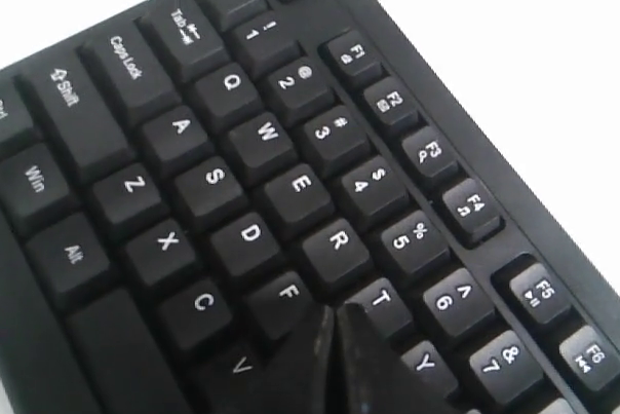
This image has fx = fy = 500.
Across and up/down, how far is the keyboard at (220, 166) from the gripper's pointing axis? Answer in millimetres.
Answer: left: 30 mm, up: 41 mm
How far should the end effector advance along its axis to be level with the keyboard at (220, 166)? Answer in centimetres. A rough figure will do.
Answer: 3 cm
